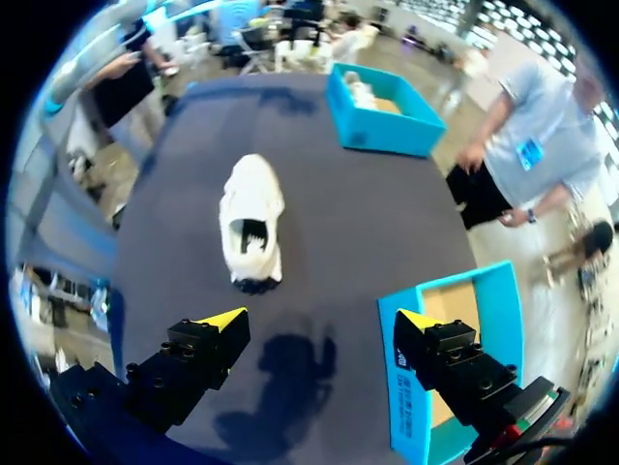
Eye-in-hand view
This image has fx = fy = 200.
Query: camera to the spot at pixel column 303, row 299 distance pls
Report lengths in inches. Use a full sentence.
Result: Relative to the camera, the spot at pixel column 303, row 299 sits at a depth of 14.4 inches.
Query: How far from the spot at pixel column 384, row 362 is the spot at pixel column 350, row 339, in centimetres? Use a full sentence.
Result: The 3D distance between the spot at pixel column 350, row 339 and the spot at pixel column 384, row 362 comes to 8.9 centimetres.
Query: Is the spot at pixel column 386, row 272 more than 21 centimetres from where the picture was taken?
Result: Yes
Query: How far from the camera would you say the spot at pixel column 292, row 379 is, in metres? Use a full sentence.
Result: The spot at pixel column 292, row 379 appears at a camera distance of 0.302 metres.
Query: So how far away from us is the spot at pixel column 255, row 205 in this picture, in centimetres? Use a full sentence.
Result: From the viewpoint of this photo, the spot at pixel column 255, row 205 is 31.1 centimetres away.
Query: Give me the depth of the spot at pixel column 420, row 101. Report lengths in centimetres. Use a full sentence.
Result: The distance between the lens and the spot at pixel column 420, row 101 is 53.9 centimetres.
